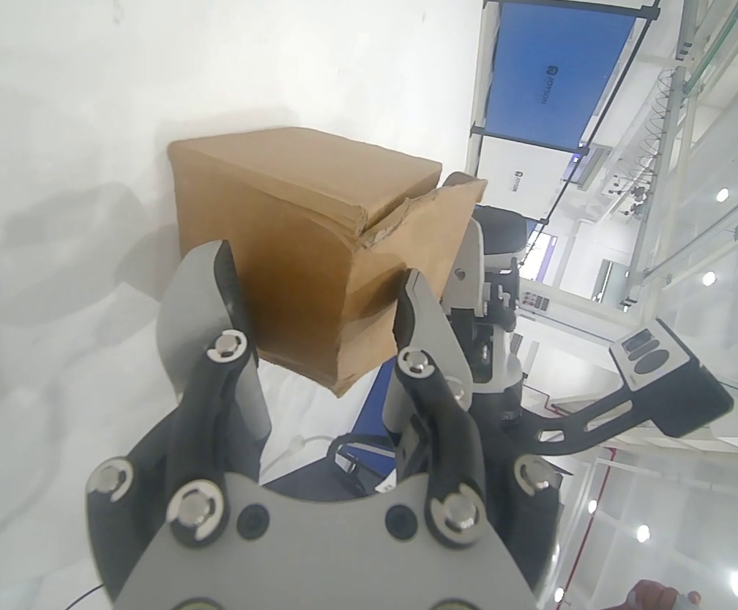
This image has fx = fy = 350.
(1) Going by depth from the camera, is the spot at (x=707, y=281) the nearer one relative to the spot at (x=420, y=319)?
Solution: no
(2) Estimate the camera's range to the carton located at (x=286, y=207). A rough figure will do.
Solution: about 100 mm
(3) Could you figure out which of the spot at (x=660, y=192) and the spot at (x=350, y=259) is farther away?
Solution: the spot at (x=660, y=192)
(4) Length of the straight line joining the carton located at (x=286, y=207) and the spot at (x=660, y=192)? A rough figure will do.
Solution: about 7469 mm
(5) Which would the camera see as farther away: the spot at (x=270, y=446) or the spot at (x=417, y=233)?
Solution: the spot at (x=270, y=446)
